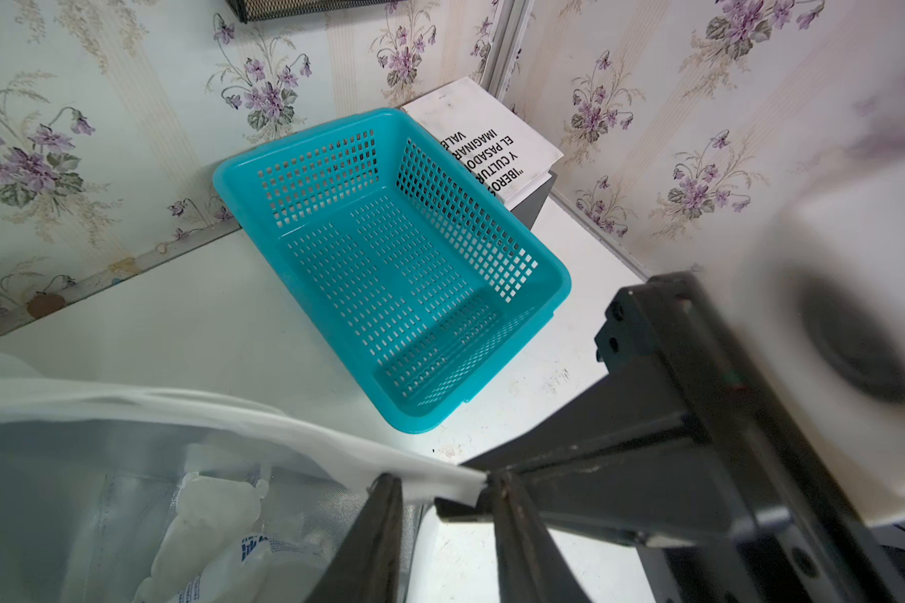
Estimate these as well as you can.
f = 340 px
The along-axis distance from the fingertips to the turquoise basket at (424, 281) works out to 368 mm.
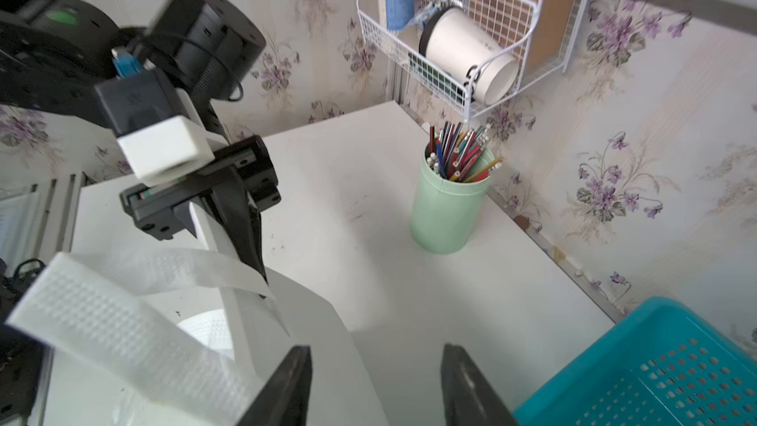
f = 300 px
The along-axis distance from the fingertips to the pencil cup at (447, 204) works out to 310 mm.
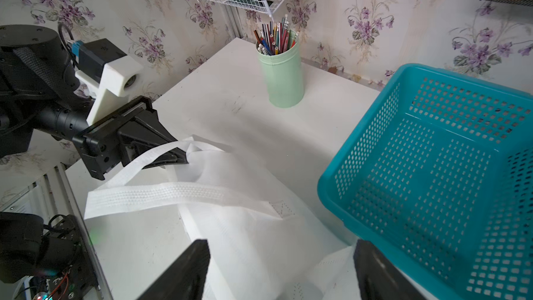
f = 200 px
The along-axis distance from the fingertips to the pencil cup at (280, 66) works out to 412 mm.
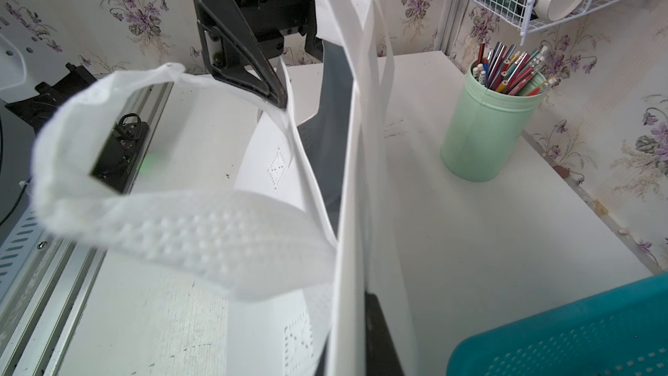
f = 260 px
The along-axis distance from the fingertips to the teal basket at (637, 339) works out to 112 mm.
